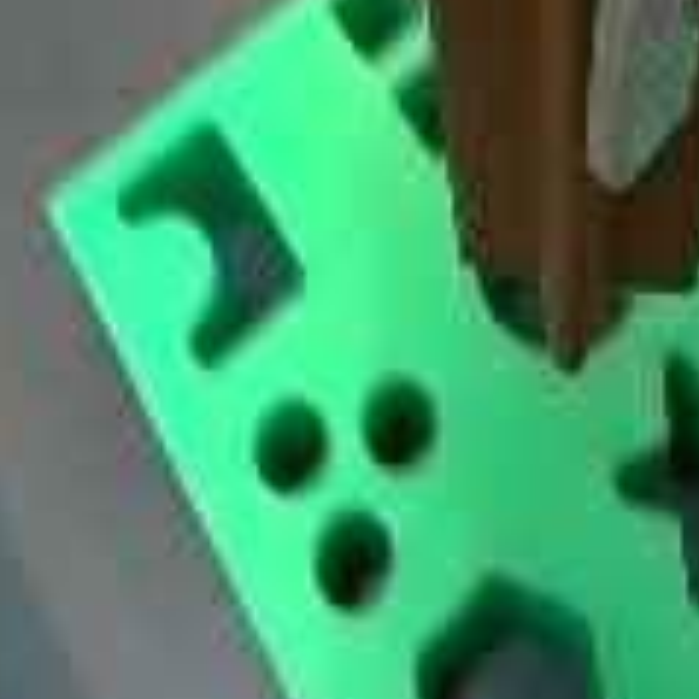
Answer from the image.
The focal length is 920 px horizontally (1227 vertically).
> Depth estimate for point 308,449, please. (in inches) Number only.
11.8
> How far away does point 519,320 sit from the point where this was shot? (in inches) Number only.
12.7
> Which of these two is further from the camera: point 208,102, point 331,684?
point 208,102
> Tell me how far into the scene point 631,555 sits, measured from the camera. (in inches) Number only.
9.7
